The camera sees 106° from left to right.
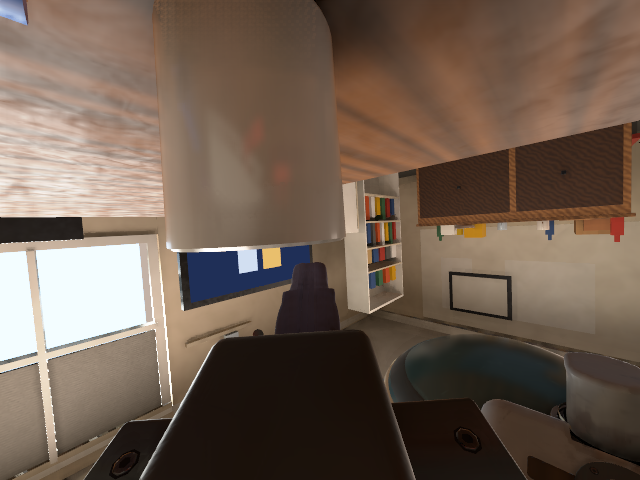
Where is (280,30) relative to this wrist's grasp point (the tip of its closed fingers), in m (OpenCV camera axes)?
(-0.008, -0.098, -0.081)

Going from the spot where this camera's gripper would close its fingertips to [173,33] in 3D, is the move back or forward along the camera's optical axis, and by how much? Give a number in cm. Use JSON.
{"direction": "back", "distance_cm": 8.1}

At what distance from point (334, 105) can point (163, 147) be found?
74 mm

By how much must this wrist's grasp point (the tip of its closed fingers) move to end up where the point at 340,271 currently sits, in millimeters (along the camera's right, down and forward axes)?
(379, 549, 4202)

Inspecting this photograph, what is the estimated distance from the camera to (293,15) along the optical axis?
0.09 meters

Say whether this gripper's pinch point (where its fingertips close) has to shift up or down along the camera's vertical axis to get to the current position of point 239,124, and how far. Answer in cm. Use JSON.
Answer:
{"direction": "up", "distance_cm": 6.3}

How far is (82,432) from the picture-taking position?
1961mm

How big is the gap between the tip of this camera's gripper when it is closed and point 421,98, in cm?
15.8

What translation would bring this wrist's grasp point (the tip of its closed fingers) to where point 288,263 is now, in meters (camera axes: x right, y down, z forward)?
(-0.311, 0.214, 2.261)

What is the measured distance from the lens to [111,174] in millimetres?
349

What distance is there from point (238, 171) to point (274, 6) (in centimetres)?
6.0

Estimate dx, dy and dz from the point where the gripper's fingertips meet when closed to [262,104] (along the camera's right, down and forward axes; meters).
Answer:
(-0.013, -0.071, -0.083)

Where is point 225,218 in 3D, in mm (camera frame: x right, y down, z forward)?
(-33, -7, 83)

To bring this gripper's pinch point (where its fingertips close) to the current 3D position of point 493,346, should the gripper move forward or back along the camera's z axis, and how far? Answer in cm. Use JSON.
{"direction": "forward", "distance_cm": 11.5}

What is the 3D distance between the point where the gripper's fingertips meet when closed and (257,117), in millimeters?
107

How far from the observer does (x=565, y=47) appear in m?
0.14

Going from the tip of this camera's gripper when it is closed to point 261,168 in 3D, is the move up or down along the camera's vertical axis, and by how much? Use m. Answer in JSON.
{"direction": "up", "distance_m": 0.048}

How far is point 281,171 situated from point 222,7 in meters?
0.06

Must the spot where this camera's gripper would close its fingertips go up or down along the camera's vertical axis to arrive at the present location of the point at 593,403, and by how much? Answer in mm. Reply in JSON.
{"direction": "down", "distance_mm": 86}

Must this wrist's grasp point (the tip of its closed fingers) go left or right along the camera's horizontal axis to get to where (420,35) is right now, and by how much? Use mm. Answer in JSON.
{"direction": "right", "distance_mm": 58}
